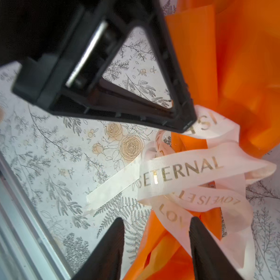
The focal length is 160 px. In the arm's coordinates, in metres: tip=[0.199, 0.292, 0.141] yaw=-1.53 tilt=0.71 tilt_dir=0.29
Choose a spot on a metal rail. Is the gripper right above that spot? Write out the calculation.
Metal rail: pixel (14, 207)
Where the gripper would land: (164, 212)
Offset right in the image ≈ -0.272 m
Offset up in the image ≈ -0.020 m, ignoring height (the point only appears above the landing spot because of the viewpoint)
Image right, in the arm's axes = (cos(yaw), sin(yaw)) = (cos(-1.53), sin(-1.53)) = (0.041, -0.999)
Image up, in the arm's axes = (-sin(yaw), cos(yaw)) = (0.999, 0.041)
Move = offset right · image right + offset up · image up = -0.272 · (0.041, -0.999) + (-0.020) · (0.999, 0.041) = (-0.031, 0.271) m
New position = tip + move = (0.199, 0.292) + (-0.031, 0.271) = (0.168, 0.563) m
Length of the move = √((-0.031)² + 0.271²) = 0.273 m
Lined up (within 0.02 m)? 0.273 ≥ 0.02, so no
